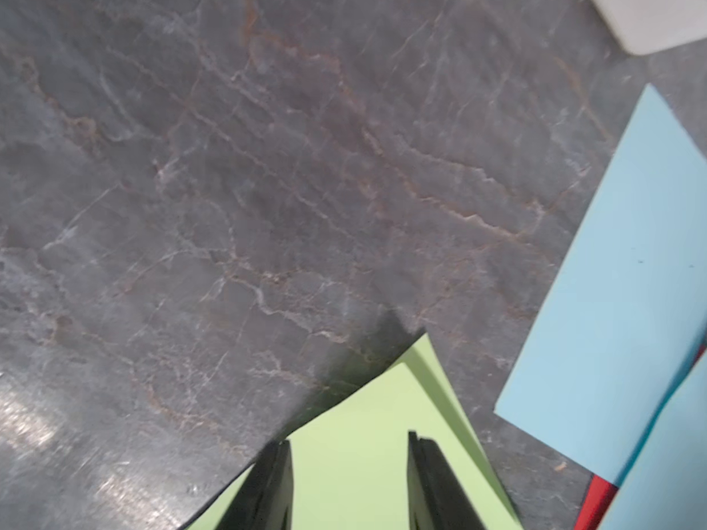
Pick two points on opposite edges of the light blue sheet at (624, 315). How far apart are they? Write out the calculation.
Real size ≈ 20.8 cm
Edge pixels: (560, 452), (701, 154)
Apparent size = √((701 - 560)² + (452 - 154)²) = 330 px
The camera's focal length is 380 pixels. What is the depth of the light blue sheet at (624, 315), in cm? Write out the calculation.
Distance = focal length × real size / apparent size = 380 × 20.8 / 330 = 24.0 cm
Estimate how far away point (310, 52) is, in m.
0.16
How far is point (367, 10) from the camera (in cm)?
16.8
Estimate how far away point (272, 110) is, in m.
0.16
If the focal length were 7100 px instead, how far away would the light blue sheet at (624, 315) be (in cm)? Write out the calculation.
Distance = focal length × real size / apparent size = 7100 × 20.8 / 330 = 447.5 cm
